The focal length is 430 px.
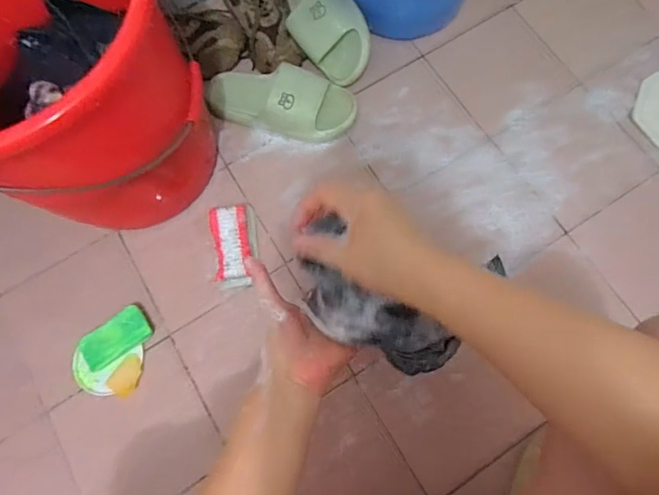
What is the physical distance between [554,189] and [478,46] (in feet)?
0.940

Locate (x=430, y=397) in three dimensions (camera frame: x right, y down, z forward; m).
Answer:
(0.148, 0.217, 0.604)

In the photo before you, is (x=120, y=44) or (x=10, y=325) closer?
(x=120, y=44)

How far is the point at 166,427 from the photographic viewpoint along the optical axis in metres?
0.623

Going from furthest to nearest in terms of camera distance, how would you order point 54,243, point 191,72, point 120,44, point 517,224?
point 54,243
point 517,224
point 191,72
point 120,44

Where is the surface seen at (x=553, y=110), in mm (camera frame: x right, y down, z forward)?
(380, -232, 691)

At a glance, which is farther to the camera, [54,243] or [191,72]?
[54,243]

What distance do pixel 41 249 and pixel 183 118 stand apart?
1.138 feet

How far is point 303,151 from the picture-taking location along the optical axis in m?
0.726

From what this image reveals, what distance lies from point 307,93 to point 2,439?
2.227ft

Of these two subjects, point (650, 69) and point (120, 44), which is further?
point (650, 69)

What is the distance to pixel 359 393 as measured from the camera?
2.006ft

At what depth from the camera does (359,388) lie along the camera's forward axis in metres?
0.612

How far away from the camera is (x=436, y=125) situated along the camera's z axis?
2.359 feet

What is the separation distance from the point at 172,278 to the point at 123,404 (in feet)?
0.629

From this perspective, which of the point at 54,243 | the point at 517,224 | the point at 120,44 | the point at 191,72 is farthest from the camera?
the point at 54,243

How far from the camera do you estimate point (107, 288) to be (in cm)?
69.1

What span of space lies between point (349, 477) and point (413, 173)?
18.50 inches

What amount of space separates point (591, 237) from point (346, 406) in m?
0.455

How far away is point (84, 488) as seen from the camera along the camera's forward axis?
0.610m

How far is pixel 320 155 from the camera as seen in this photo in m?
0.722

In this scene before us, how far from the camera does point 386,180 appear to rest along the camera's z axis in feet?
2.287

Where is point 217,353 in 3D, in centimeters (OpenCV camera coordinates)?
(-16.4, 15.8, 65.1)
